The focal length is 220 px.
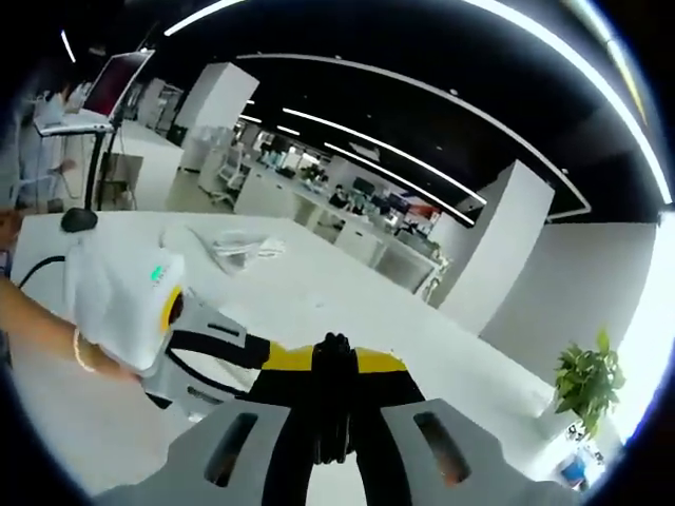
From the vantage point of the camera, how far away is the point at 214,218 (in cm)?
63.4

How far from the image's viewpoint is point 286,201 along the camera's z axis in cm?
262.3

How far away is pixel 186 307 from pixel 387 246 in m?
1.442

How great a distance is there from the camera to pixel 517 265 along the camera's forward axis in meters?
2.011

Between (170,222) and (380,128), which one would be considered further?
(380,128)

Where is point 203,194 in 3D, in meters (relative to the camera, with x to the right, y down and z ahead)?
(-2.147, -0.921, 3.067)

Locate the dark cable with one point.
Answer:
[40, 264]

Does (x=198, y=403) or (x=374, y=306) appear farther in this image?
(x=374, y=306)

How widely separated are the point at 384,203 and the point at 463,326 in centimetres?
341.6

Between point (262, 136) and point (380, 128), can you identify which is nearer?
point (380, 128)

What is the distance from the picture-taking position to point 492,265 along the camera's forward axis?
2139 mm

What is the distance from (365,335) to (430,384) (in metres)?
0.193

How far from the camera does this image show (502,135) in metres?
1.903

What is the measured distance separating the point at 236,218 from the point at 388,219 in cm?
460.4

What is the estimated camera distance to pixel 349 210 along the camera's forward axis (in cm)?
329.9

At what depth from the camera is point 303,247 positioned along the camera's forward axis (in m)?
0.833

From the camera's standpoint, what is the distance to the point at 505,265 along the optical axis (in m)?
2.071

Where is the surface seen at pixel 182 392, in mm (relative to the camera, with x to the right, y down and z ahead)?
(-99, 92, 97)
